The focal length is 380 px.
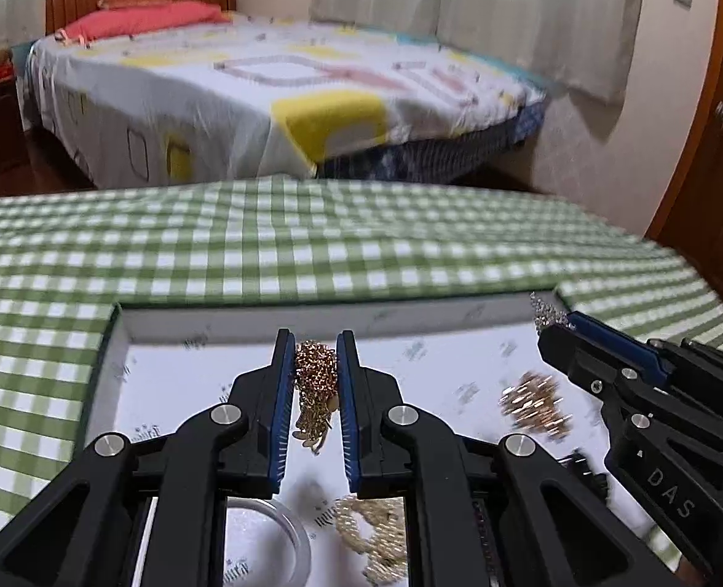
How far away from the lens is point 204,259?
28.8cm

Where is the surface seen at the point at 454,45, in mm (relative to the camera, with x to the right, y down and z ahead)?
(455, -1086, 1401)

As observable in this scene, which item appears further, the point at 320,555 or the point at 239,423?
the point at 320,555

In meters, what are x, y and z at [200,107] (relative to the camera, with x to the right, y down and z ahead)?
(-0.229, -0.268, 0.465)

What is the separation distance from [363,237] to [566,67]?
4.884 feet

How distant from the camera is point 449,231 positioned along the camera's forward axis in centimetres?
39.9

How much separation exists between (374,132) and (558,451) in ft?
1.629

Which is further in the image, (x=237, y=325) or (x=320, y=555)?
(x=237, y=325)

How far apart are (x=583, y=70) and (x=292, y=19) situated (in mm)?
1705

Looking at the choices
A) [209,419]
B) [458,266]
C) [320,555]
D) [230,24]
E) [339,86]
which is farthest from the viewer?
[230,24]

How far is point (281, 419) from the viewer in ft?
0.254

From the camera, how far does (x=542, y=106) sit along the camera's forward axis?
133.1cm

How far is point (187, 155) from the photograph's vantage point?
0.528m

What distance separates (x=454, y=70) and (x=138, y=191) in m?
1.056

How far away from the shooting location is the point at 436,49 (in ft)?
4.460

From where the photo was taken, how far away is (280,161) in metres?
0.436

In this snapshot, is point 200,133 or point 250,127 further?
point 200,133

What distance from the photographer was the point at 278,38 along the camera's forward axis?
3.333ft

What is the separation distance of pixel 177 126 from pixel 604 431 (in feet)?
2.171

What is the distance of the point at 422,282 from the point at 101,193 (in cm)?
38.7

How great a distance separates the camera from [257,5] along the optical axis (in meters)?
1.916

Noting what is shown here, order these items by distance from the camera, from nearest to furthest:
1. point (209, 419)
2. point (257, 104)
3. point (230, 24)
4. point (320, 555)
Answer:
point (209, 419), point (320, 555), point (257, 104), point (230, 24)

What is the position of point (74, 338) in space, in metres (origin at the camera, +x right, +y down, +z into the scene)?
(-0.197, 0.038, 0.208)
